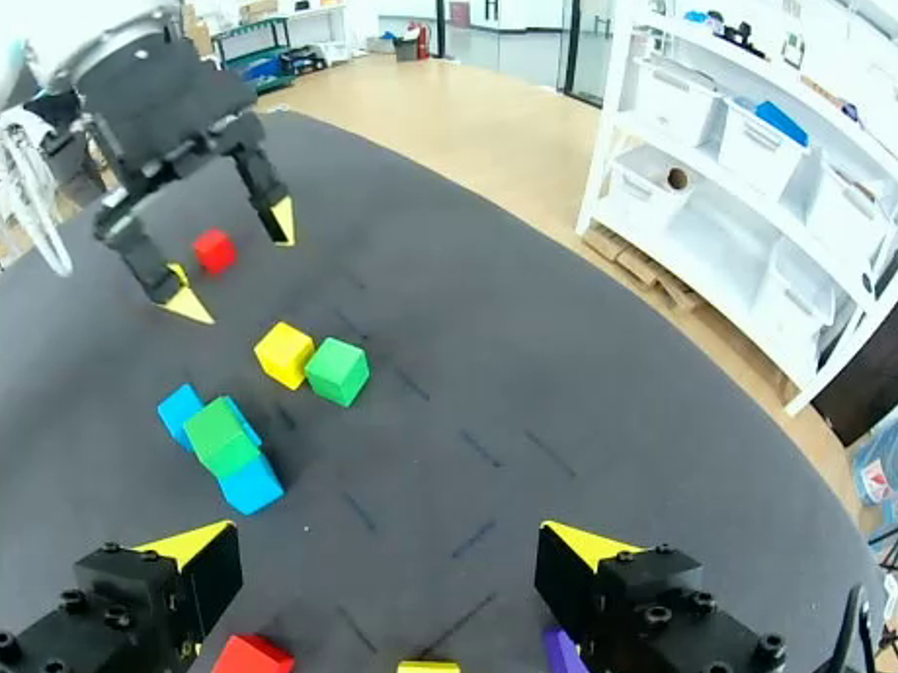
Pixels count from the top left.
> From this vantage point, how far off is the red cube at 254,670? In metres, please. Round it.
0.16m.
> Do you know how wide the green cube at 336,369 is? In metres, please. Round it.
0.04m.
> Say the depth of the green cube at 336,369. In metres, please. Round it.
0.26m.
